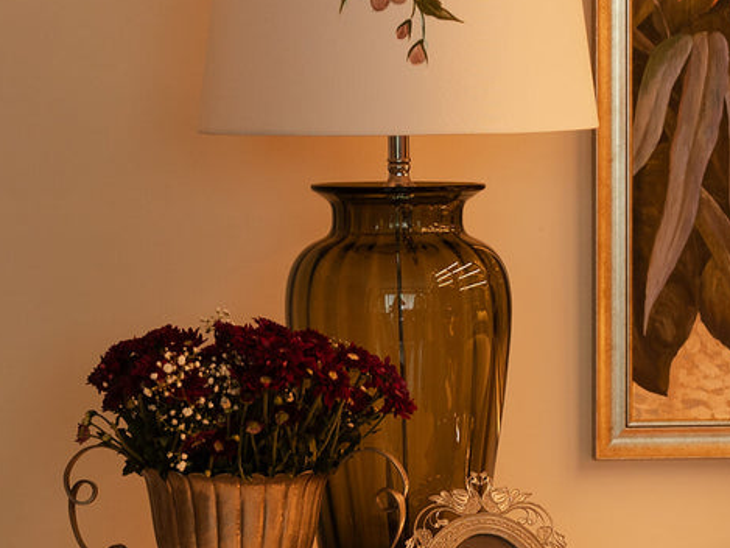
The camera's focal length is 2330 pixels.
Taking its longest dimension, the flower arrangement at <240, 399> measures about 23 centimetres.
